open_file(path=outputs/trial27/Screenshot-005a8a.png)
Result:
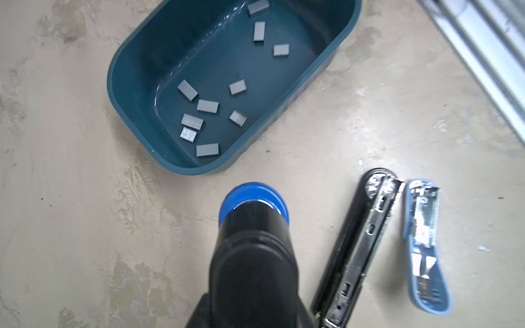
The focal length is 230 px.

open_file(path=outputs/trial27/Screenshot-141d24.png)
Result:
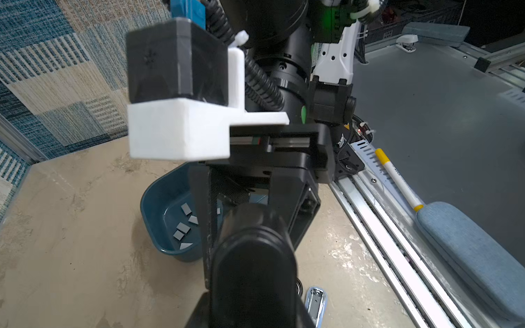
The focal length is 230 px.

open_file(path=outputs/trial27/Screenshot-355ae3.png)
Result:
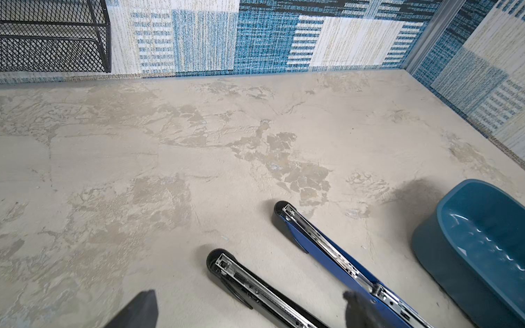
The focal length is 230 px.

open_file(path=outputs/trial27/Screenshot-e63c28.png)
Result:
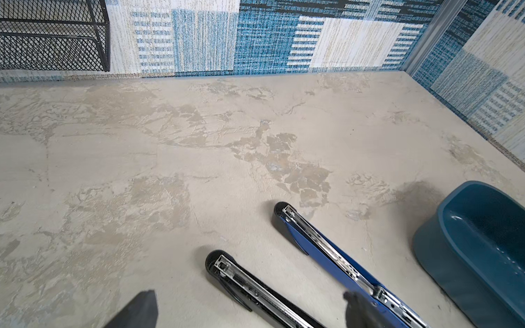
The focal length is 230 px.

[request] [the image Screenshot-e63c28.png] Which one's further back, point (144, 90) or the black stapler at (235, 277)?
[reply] Point (144, 90).
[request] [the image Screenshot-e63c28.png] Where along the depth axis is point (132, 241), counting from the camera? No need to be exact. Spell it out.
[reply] Twenty-six centimetres.
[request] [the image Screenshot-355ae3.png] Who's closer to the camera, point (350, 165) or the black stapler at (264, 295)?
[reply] The black stapler at (264, 295).
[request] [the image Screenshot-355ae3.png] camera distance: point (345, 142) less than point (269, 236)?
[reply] No.
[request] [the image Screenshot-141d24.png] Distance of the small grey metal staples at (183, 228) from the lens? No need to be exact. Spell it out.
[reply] Forty-three centimetres.
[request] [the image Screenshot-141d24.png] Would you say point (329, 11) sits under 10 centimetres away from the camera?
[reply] No.
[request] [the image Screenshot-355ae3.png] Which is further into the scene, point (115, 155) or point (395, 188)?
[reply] Point (395, 188).
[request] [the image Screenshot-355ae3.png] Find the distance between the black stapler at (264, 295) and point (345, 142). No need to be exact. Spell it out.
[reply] Thirty-one centimetres.
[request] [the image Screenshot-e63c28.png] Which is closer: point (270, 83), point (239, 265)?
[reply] Point (239, 265).
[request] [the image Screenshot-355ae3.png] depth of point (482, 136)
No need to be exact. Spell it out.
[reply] Fifty-eight centimetres.
